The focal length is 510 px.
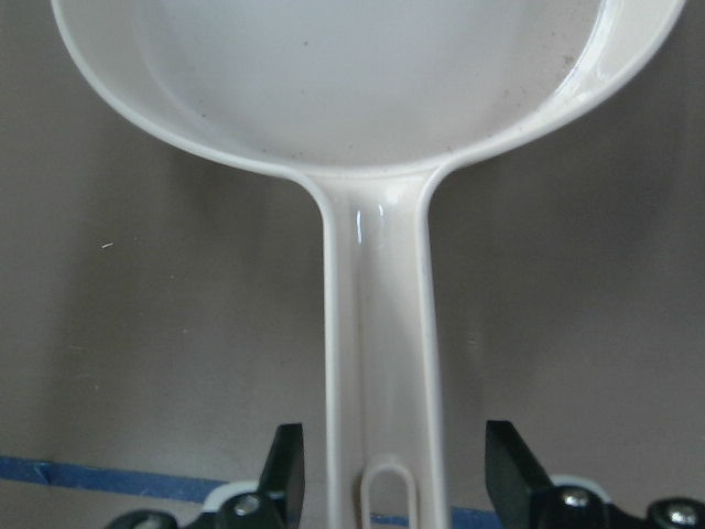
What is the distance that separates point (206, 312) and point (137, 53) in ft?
0.366

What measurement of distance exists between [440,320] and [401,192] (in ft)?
0.271

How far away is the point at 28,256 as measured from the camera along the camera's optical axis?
222mm

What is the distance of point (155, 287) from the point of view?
217 millimetres

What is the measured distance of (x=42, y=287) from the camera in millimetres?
221

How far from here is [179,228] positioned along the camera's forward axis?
217mm

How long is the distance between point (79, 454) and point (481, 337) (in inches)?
6.95

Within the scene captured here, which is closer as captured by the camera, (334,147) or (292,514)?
(292,514)

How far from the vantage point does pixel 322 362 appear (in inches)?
8.32

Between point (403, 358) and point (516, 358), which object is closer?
point (403, 358)

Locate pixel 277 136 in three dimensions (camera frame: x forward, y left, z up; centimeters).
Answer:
(21.2, 3.2, 5.3)

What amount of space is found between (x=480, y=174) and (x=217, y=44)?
0.402 feet

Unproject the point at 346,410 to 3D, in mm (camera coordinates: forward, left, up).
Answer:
(130, 2, -37)

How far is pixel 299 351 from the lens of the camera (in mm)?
212

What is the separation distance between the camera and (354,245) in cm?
13.9

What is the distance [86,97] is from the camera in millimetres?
222

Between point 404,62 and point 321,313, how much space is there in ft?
0.357

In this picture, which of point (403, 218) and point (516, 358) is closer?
point (403, 218)

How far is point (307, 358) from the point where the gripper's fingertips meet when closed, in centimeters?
6.3

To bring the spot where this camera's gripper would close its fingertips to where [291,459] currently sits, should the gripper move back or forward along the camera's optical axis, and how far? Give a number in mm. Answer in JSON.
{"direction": "back", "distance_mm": 26}

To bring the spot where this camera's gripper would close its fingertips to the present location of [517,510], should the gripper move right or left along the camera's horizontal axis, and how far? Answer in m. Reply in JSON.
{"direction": "right", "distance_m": 0.029}

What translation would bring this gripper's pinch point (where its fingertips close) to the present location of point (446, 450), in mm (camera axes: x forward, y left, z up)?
(47, -25, -17)

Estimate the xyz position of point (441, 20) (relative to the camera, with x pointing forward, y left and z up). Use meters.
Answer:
(0.209, -0.035, 0.100)

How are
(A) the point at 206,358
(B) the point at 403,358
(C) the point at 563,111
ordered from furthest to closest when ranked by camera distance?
(A) the point at 206,358
(C) the point at 563,111
(B) the point at 403,358

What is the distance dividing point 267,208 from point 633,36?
15.4cm

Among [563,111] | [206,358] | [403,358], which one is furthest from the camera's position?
[206,358]

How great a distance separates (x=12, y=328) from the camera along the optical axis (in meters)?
0.221
